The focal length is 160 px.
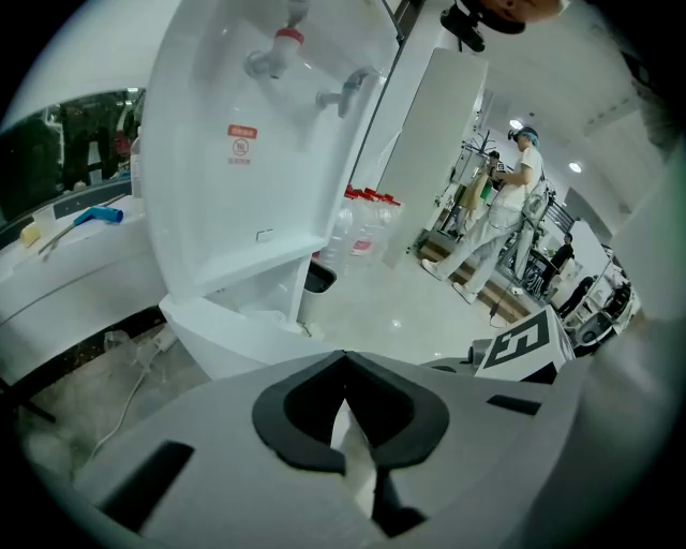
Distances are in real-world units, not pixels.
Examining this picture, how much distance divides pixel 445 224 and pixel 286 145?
9.099ft

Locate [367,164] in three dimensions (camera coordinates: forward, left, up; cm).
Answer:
(113.8, -19.4, 85.7)

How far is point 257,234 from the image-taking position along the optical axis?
223 mm

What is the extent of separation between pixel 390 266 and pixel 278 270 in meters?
1.075

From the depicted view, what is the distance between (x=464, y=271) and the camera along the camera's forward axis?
1.708 m

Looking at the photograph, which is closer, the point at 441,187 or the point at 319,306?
the point at 319,306

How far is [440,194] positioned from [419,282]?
2.388 feet

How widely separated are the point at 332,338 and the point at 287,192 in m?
0.564

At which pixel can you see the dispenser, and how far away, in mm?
(237, 161), 139 mm

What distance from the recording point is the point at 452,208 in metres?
2.155

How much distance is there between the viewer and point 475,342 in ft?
0.395

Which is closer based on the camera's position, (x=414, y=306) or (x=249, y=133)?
(x=249, y=133)

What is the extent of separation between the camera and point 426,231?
1.980 meters

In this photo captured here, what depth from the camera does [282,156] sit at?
7.04 inches

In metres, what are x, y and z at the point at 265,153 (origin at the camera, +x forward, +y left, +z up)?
(0.159, 0.094, 0.144)

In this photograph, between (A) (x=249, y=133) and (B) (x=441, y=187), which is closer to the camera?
(A) (x=249, y=133)

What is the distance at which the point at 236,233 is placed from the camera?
0.193 metres

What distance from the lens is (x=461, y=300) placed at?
4.483ft
